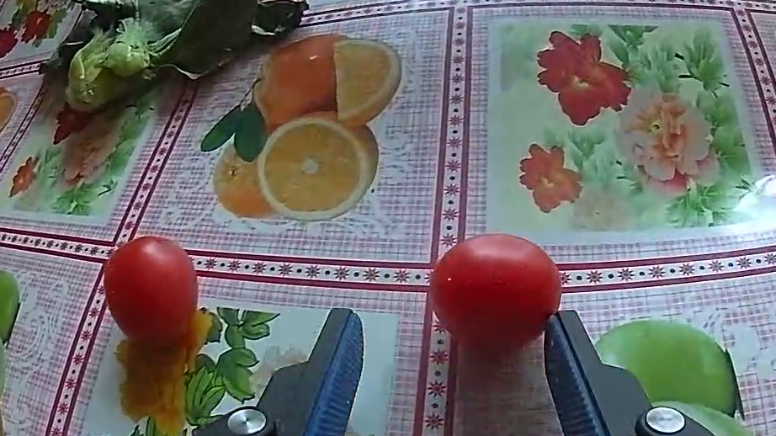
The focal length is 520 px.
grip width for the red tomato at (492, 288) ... 30 millimetres.
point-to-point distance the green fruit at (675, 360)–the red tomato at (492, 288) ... 56 millimetres.
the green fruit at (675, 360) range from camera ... 123 millimetres.
